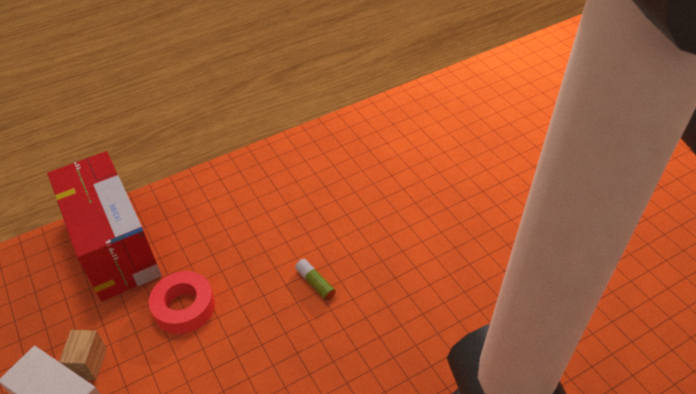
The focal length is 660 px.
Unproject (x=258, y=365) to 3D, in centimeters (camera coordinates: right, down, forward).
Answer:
(-8.4, 15.6, 61.1)

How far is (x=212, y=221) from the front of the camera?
732mm

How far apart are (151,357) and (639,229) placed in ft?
1.704

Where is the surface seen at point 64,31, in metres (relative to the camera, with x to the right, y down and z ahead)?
(-1.040, -0.604, 2.407)

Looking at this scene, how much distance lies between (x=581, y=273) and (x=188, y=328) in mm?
415

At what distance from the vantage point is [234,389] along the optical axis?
595 millimetres

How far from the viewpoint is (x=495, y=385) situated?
43.7 centimetres

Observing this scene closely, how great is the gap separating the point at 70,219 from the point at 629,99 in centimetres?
54.4

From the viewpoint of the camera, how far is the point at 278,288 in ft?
2.193

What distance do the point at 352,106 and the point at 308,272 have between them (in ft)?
0.914

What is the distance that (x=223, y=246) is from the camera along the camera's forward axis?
0.707 meters

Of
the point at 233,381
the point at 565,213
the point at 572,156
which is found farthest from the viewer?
the point at 233,381

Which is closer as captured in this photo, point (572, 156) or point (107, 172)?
point (572, 156)

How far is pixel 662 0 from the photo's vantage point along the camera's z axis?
0.201 meters

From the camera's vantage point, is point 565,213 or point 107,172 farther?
point 107,172

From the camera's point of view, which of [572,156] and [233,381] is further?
[233,381]

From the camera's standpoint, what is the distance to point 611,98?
0.839 ft

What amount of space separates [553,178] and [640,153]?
1.68 inches

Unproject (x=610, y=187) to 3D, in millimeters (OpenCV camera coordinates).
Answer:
(113, -4, 284)

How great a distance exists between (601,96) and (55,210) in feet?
5.905

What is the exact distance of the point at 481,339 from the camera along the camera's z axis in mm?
474

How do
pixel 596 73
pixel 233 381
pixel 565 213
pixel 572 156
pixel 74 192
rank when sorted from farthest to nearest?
pixel 74 192, pixel 233 381, pixel 565 213, pixel 572 156, pixel 596 73

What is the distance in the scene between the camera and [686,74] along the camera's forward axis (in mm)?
241
